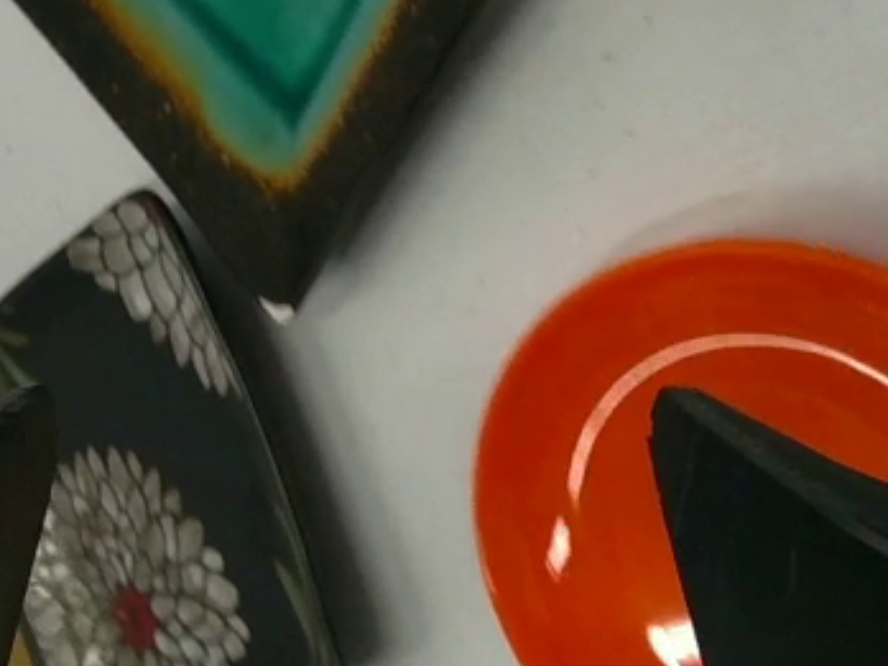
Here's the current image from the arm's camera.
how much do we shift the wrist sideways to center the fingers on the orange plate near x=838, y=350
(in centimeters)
Right by 10.5 cm

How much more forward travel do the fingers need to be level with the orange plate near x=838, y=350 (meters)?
0.047 m

